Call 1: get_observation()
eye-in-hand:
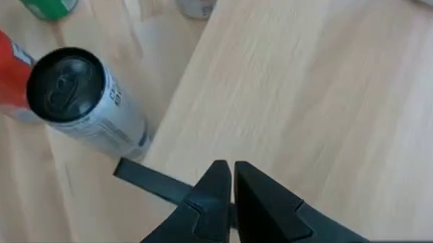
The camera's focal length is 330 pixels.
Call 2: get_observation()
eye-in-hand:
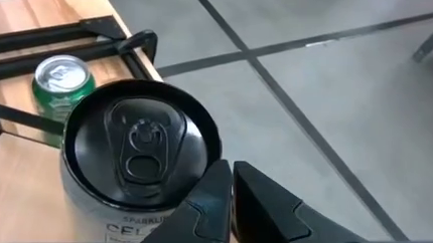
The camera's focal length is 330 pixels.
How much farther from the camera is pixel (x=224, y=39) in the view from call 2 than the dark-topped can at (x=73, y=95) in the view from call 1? 183.3 centimeters
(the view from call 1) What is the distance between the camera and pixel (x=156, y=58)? approximately 38.7 centimeters
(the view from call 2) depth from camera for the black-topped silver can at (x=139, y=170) approximately 11.1 centimeters
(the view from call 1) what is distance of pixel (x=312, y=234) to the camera approximately 6.2 centimeters
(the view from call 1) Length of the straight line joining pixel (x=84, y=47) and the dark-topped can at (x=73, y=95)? approximately 20.8 centimeters
